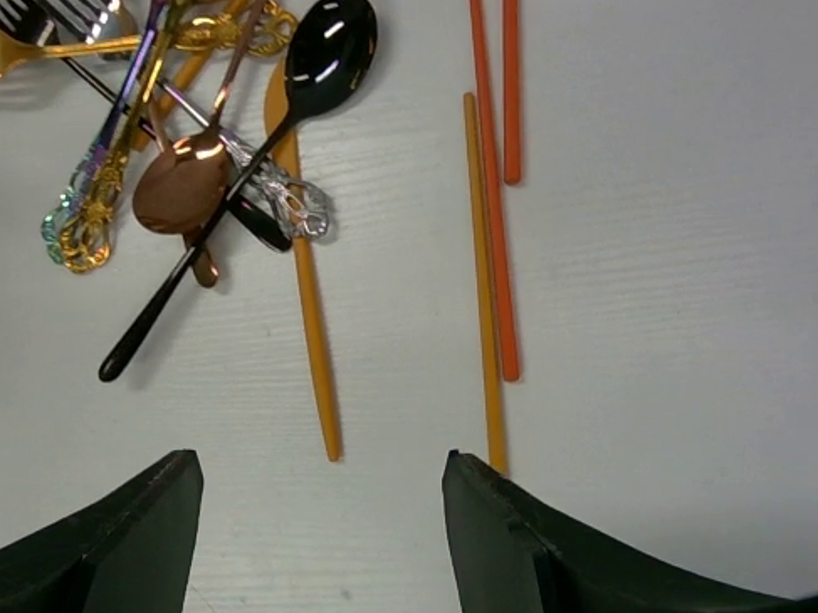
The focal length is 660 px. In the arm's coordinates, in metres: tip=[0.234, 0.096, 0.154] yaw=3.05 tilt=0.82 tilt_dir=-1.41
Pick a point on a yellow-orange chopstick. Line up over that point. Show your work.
Yellow-orange chopstick: at (489, 366)
Spot straight below the gripper: (412, 396)
Offset right in the picture ≈ 0.034 m
Offset up in the picture ≈ 0.013 m
Picture right, in the arm's axes = (cos(yaw), sin(yaw)) = (cos(3.05), sin(3.05)) = (-0.996, 0.091)
Picture up, in the arm's axes = (-sin(yaw), cos(yaw)) = (-0.091, -0.996)
Move = offset right × picture right + offset up × picture up = 0.034 × (-0.996, 0.091) + 0.013 × (-0.091, -0.996) = (-0.035, -0.010) m
Goal = tip + move = (0.234, 0.096) + (-0.035, -0.010) = (0.199, 0.086) m
Length of the move = √((-0.035)² + (-0.010)²) = 0.036 m
Lined up before the move (within 0.02 m)? 0.036 ≥ 0.02, so no
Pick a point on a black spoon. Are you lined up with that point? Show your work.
Black spoon: at (333, 44)
Spot straight below the gripper: (412, 396)
Offset right in the picture ≈ -0.031 m
Offset up in the picture ≈ 0.151 m
Picture right, in the arm's axes = (cos(yaw), sin(yaw)) = (cos(3.05), sin(3.05)) = (-0.996, 0.091)
Picture up, in the arm's axes = (-sin(yaw), cos(yaw)) = (-0.091, -0.996)
Move = offset right × picture right + offset up × picture up = -0.031 × (-0.996, 0.091) + 0.151 × (-0.091, -0.996) = (0.017, -0.153) m
Goal = tip + move = (0.234, 0.096) + (0.017, -0.153) = (0.251, -0.057) m
Length of the move = √(0.017² + (-0.153)²) = 0.154 m
Lined up (within 0.02 m)? 0.154 ≥ 0.02, so no
